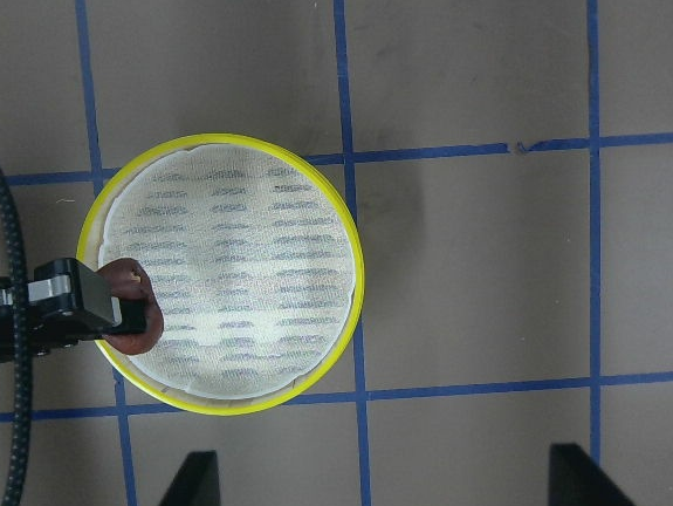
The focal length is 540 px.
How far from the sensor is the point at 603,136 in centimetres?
51.6

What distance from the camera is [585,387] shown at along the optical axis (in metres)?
0.544

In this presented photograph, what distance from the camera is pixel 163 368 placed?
455 millimetres

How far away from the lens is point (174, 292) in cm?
46.3

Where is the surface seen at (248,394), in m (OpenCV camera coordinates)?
(-0.074, 0.119, 0.455)

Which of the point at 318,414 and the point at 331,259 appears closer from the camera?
the point at 331,259

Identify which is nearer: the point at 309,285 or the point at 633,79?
the point at 309,285

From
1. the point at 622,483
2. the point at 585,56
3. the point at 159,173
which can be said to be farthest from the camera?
the point at 622,483

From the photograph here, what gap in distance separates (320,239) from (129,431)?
0.974 feet

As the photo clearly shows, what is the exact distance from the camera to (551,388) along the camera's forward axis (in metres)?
0.545

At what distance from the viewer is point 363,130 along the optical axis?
0.520 m

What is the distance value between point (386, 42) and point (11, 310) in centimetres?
39.1

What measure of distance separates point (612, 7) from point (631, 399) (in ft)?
1.261

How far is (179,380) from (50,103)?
29.5 cm

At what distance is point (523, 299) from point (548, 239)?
2.50 inches

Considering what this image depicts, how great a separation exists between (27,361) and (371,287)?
32.3 centimetres

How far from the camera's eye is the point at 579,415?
54.8 cm

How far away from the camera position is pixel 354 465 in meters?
0.558

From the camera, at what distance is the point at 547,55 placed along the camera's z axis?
1.670ft

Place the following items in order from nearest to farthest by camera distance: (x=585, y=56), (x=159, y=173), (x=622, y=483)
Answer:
1. (x=159, y=173)
2. (x=585, y=56)
3. (x=622, y=483)

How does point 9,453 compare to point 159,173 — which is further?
point 9,453

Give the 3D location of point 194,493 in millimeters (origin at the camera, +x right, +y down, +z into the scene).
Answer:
(-32, 54, 122)

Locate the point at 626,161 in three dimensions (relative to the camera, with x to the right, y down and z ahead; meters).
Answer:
(0.280, -0.089, 0.518)
